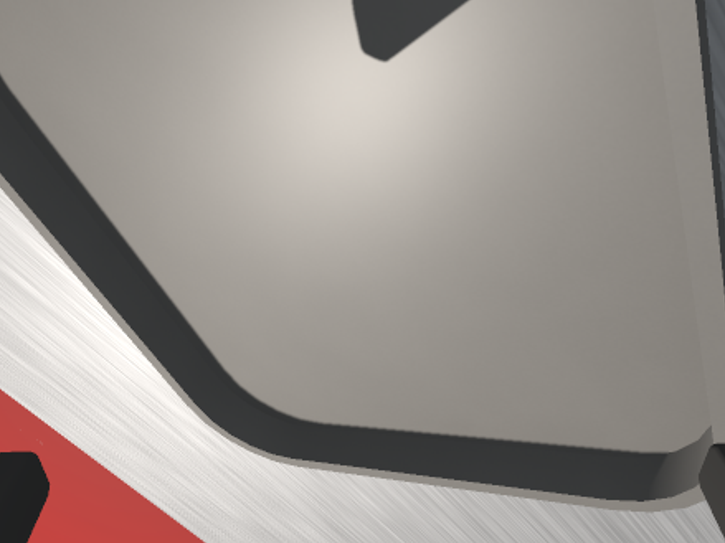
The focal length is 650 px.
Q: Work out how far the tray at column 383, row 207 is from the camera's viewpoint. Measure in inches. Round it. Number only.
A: 5
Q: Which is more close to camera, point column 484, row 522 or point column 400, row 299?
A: point column 400, row 299
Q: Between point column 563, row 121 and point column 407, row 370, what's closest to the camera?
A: point column 563, row 121
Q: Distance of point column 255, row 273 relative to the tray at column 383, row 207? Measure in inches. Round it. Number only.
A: 2
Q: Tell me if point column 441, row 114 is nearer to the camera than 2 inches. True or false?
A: false
